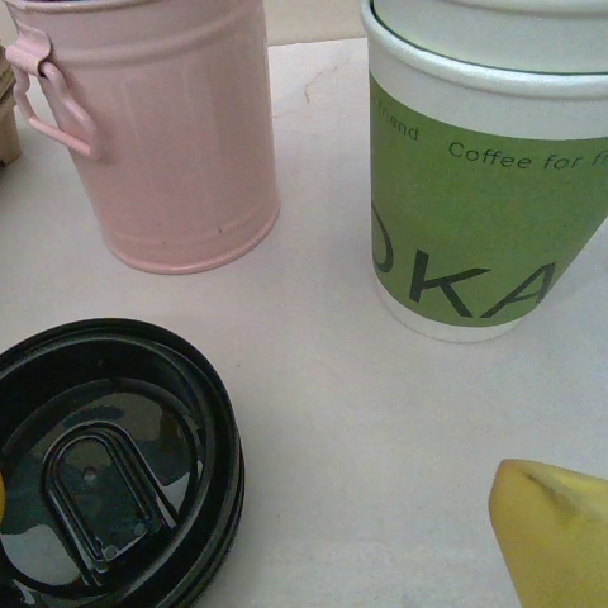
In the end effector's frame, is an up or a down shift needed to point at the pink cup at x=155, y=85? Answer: up
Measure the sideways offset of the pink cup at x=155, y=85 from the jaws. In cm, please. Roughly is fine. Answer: left 3 cm
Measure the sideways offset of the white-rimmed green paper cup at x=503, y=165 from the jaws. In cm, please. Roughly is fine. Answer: right 6 cm
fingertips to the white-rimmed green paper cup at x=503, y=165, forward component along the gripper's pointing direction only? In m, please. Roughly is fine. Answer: 0.05 m
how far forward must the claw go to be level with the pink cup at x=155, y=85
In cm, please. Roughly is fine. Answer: 10 cm
